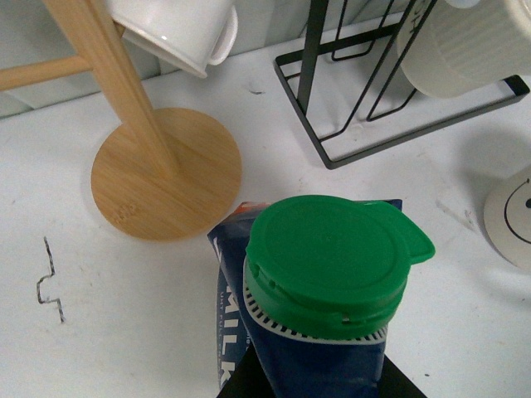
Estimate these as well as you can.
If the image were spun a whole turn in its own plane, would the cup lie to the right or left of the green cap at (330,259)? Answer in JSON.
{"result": "left"}
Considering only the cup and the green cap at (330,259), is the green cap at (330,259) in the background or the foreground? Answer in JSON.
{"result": "the foreground"}
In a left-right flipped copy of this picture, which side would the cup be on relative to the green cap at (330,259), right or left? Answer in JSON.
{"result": "right"}
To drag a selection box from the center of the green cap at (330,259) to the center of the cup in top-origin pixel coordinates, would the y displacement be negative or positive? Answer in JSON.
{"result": "negative"}
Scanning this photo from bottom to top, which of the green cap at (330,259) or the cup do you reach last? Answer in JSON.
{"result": "the cup"}
